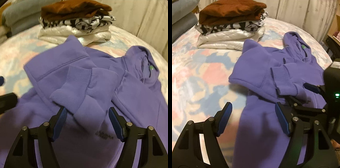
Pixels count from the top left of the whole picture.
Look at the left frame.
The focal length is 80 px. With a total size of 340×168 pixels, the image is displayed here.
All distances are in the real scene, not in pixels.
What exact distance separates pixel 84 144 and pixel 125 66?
26.9cm

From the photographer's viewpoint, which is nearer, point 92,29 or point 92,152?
point 92,152

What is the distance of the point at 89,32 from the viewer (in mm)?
261

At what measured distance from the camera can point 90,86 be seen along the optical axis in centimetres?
14.4

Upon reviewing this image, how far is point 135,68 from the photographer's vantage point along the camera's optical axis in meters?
0.26

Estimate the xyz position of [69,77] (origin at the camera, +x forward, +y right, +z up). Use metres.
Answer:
(0.152, -0.029, 0.013)

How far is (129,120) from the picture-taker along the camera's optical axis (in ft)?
0.52

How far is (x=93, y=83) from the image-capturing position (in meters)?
0.15

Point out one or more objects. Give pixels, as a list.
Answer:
- curtain [142,19]
- purple zip hoodie [142,98]

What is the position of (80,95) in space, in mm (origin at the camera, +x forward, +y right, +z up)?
(135, -6, -19)

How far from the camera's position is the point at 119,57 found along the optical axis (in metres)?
0.27

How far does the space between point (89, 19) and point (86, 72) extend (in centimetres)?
20.6

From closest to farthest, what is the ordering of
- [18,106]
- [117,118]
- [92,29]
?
[117,118] → [18,106] → [92,29]

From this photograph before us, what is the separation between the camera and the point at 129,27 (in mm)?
853

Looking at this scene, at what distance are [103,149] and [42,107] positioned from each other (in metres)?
0.14

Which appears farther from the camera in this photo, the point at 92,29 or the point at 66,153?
the point at 92,29

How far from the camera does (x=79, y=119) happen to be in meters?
0.12

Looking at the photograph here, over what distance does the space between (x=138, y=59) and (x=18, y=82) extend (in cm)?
44.9
